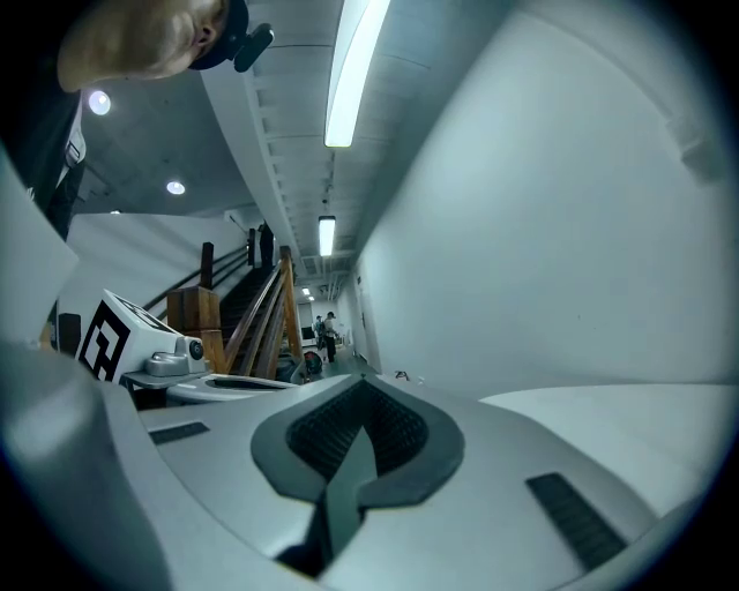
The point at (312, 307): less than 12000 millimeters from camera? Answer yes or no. Yes
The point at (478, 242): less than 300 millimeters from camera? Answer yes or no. No
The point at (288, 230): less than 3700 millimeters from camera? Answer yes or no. Yes
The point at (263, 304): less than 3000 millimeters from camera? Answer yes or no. Yes
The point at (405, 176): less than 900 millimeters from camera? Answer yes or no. No
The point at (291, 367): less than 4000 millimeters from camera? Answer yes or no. Yes
